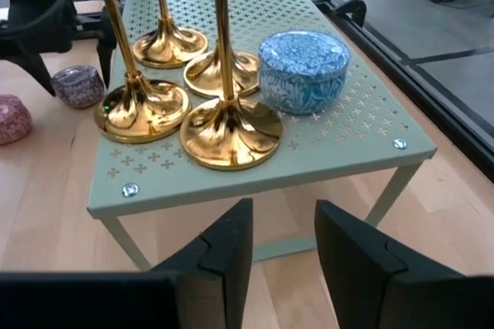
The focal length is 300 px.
Q1. Would you need to slide right to line up with the blue candle near (303, 68)?
A) Yes B) No
A1. A

Q2. How far ahead of the fingertips is the blue candle near (303, 68), measured along the gripper's pointing direction?
A) 10.0cm B) 6.7cm
A2. A

Q3. Which vertical way does the arm shift, in its camera's picture, to aim straight at the blue candle near (303, 68)?
A) down B) up
A3. B

